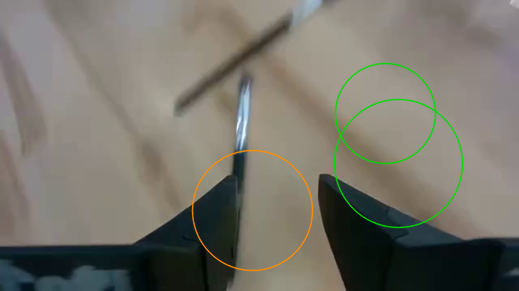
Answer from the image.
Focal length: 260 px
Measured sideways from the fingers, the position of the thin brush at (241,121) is 0.022 m to the left.
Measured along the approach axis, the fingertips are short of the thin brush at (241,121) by 0.079 m.
